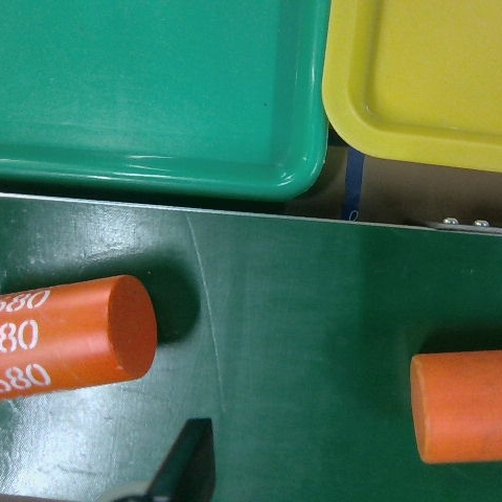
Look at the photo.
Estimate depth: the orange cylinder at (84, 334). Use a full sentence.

The z-distance from the camera to the orange cylinder at (84, 334) is 19.2 cm.

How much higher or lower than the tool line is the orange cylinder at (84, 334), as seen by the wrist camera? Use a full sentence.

In the end effector frame, the vertical misalignment between the approach axis and the orange cylinder at (84, 334) is 2.1 cm up.

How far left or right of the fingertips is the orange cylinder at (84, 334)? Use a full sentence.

Compared with the fingertips, the orange cylinder at (84, 334) sits off to the side by 10.6 cm to the left.

